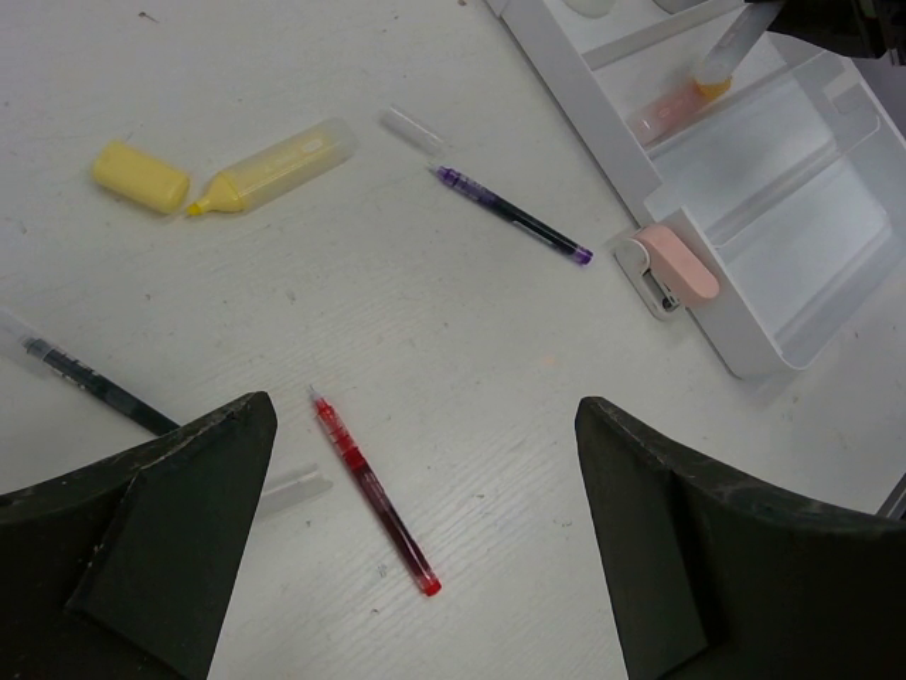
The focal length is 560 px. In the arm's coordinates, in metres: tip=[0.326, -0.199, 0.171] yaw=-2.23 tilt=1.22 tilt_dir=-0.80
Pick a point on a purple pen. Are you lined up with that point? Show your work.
Purple pen: at (448, 176)
Spot straight below the gripper: (328, 461)
Offset right in the image ≈ 0.061 m
Offset up in the image ≈ 0.175 m
Image right, in the arm's axes = (cos(yaw), sin(yaw)) = (cos(-2.23), sin(-2.23)) = (-0.612, -0.790)
Image up, in the arm's axes = (-sin(yaw), cos(yaw)) = (0.790, -0.612)
Move = offset right × image right + offset up × image up = 0.061 × (-0.612, -0.790) + 0.175 × (0.790, -0.612) = (0.101, -0.155) m
Goal = tip + move = (0.326, -0.199) + (0.101, -0.155) = (0.427, -0.354) m
Length of the move = √(0.101² + (-0.155)²) = 0.185 m
Lined up (within 0.02 m)? 0.185 ≥ 0.02, so no
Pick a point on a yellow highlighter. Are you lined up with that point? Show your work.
Yellow highlighter: at (313, 152)
Spot straight below the gripper: (328, 461)
Offset right in the image ≈ -0.021 m
Offset up in the image ≈ 0.174 m
Image right, in the arm's axes = (cos(yaw), sin(yaw)) = (cos(-2.23), sin(-2.23)) = (-0.612, -0.790)
Image up, in the arm's axes = (-sin(yaw), cos(yaw)) = (0.790, -0.612)
Move = offset right × image right + offset up × image up = -0.021 × (-0.612, -0.790) + 0.174 × (0.790, -0.612) = (0.150, -0.090) m
Goal = tip + move = (0.326, -0.199) + (0.150, -0.090) = (0.476, -0.289) m
Length of the move = √(0.150² + (-0.090)²) = 0.175 m
Lined up (within 0.02 m)? 0.175 ≥ 0.02, so no
